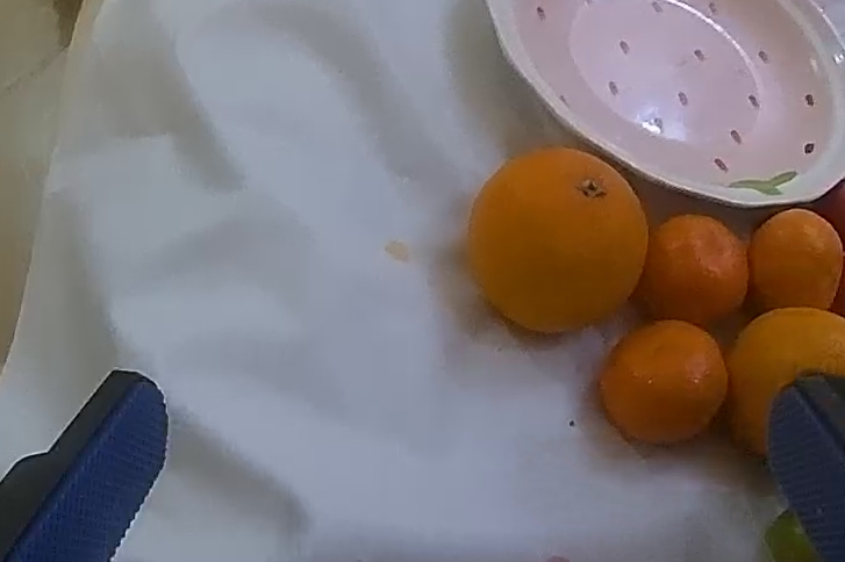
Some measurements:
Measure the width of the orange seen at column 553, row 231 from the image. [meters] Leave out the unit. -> 0.060
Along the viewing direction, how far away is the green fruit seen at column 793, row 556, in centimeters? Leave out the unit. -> 19.6
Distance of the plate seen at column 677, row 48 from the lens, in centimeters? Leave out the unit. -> 35.1
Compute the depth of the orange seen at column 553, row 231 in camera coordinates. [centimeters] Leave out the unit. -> 22.4
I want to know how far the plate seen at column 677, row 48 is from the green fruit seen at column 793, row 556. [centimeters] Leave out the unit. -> 24.7
